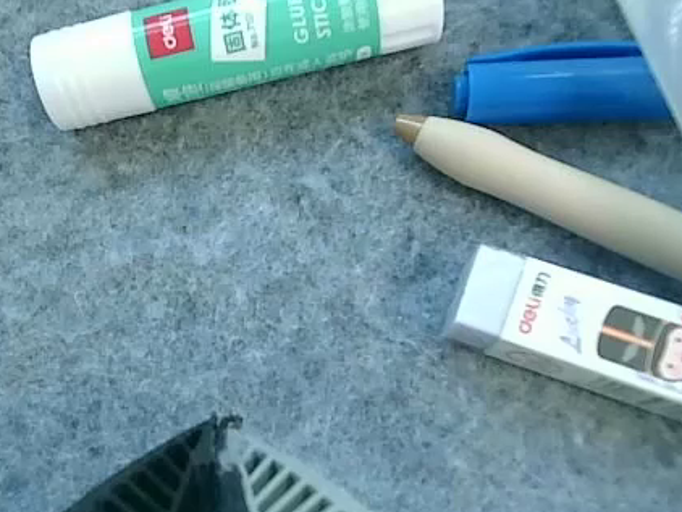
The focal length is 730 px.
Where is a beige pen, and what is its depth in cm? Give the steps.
Pixel: (580, 202)
Edges: (562, 227), (586, 173)
Size in pixels = sqrt((586 - 562)**2 + (227 - 173)**2) = 59 px
Real size ~ 1.1 cm
Distance from the camera = focal length * real size / size in pixels = 730 * 1.1 / 59 = 13.6 cm
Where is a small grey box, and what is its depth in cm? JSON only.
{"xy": [613, 344], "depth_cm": 13.2}
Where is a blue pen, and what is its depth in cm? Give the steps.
Pixel: (563, 86)
Edges: (559, 44), (561, 122)
Size in pixels = sqrt((561 - 559)**2 + (122 - 44)**2) = 78 px
Real size ~ 1.6 cm
Distance from the camera = focal length * real size / size in pixels = 730 * 1.6 / 78 = 15.0 cm
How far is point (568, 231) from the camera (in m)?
0.147
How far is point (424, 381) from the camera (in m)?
0.142
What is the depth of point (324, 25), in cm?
15.0
